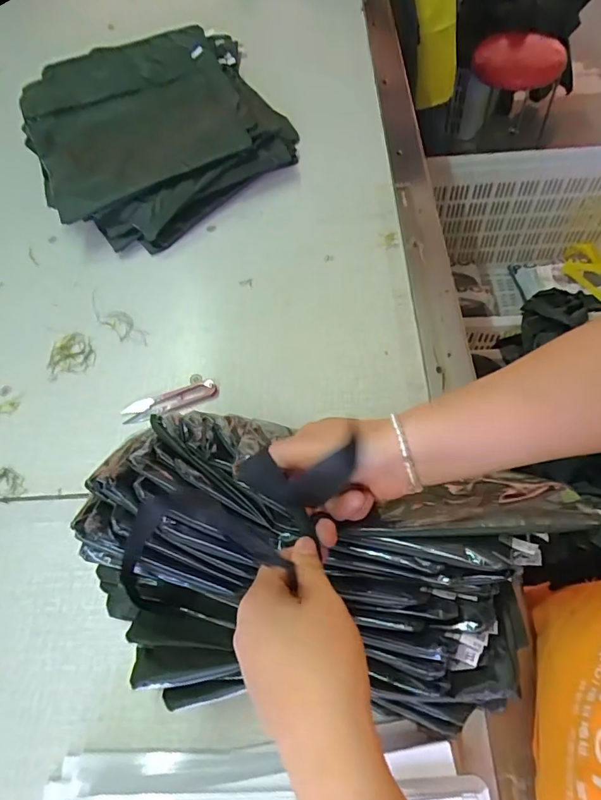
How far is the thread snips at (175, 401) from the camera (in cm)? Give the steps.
Edges: (122, 418), (218, 387)
Physical size ≈ 10.7 cm
Size in the image = √((218 − 122)² + (418 − 387)²) = 101 px
Focal length ≈ 480 px
Distance from the camera = focal length × physical size / size in the image = 480 × 10.7 / 101 = 50.9 cm
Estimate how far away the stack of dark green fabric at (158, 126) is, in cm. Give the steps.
Edges: (43, 188), (240, 57)
Physical size ≈ 33.9 cm
Size in the image = √((240 − 43)² + (188 − 57)²) = 237 px
Distance from the camera = focal length × physical size / size in the image = 480 × 33.9 / 237 = 68.7 cm
